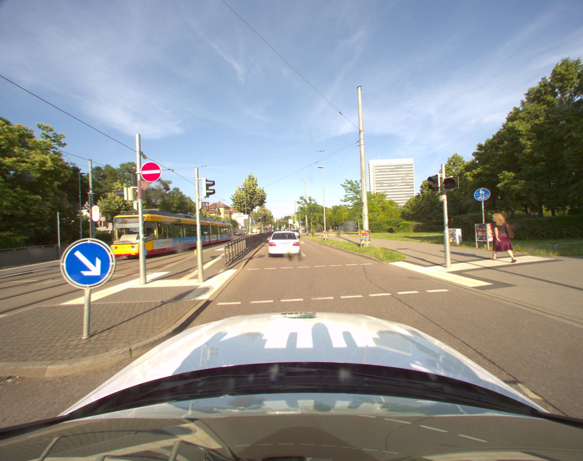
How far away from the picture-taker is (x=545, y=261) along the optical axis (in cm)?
691

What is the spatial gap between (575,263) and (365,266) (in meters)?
5.78

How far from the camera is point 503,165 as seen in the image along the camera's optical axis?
68.4 ft

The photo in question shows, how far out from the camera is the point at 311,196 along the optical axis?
37.8 m

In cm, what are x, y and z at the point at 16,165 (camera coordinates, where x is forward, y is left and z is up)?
(1725, 2206, 499)

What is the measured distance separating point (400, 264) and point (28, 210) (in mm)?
33839

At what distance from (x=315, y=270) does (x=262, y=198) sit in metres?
13.1

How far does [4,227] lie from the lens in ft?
62.5

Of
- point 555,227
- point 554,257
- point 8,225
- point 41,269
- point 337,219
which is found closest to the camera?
point 554,257

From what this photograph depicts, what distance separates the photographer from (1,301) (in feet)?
17.9

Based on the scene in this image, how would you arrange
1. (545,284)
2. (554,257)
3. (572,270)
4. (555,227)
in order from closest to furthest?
(545,284) → (572,270) → (554,257) → (555,227)

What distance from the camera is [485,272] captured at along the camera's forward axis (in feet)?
20.8

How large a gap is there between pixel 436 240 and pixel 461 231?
1.64m

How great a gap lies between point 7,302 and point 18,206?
21213 millimetres

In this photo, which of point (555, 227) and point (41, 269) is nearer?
point (41, 269)

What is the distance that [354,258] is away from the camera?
36.2 feet

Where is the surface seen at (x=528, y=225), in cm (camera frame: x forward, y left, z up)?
(1416, -1510, 22)

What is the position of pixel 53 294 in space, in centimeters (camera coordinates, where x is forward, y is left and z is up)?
(596, 661, -175)

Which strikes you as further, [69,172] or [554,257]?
[69,172]

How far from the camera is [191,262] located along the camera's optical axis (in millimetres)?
10463

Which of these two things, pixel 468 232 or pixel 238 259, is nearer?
pixel 238 259

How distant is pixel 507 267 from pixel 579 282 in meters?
1.76

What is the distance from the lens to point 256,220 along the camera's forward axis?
40.5 meters
